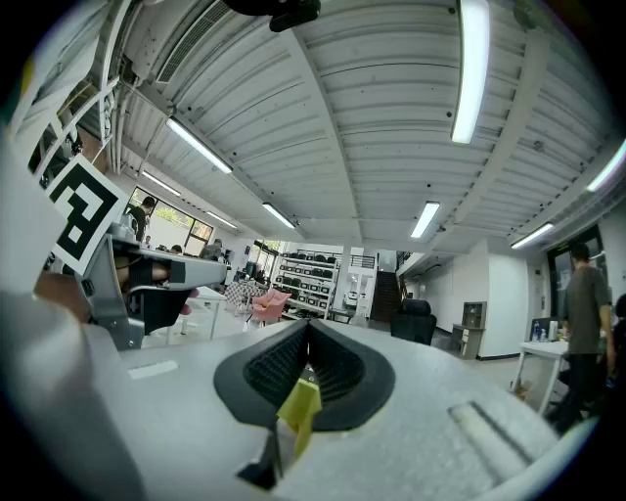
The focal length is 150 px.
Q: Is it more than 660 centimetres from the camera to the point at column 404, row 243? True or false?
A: false
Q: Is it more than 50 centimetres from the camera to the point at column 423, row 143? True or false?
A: true
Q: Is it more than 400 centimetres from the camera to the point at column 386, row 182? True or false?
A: false
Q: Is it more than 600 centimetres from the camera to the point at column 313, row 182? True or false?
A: false
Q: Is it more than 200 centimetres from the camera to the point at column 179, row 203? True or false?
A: true
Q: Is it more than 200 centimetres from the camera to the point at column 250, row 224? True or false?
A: true
